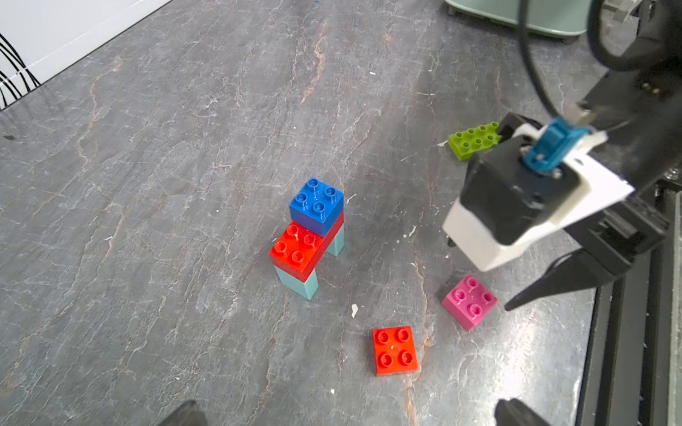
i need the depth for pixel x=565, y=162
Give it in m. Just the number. 0.124
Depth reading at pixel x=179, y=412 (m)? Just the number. 0.083
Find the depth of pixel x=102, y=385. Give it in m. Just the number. 0.246
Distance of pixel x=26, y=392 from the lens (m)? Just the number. 0.245
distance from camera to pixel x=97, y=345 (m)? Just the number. 0.262
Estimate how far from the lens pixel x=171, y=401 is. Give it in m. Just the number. 0.238
